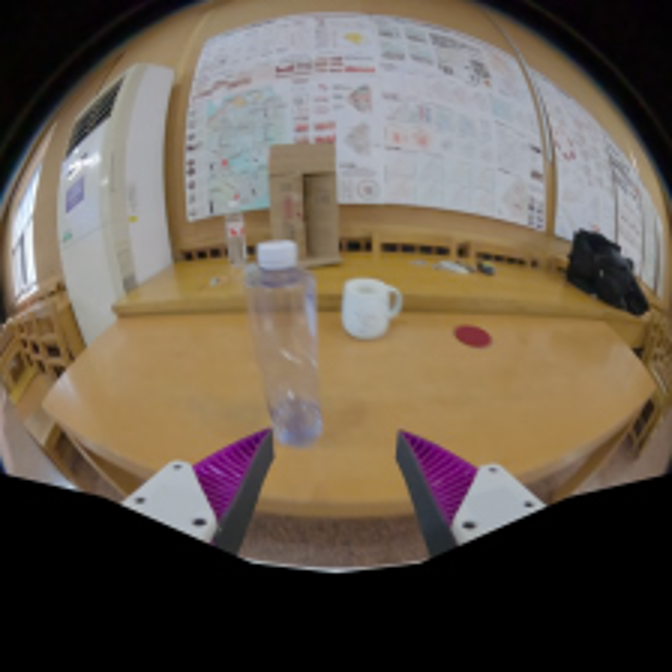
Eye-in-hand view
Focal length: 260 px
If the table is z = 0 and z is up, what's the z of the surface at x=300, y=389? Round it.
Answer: Around 9 cm
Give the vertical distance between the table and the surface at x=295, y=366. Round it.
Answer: Around 12 cm
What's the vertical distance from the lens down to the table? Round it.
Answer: Around 28 cm
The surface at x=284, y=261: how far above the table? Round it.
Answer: Around 22 cm
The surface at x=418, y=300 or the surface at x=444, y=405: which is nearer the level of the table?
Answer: The surface at x=444, y=405
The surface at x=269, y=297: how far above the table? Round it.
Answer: Around 19 cm
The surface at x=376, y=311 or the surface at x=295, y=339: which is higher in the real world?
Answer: The surface at x=295, y=339
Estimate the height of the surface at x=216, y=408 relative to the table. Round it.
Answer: Around 0 cm
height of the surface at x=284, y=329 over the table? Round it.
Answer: Around 16 cm
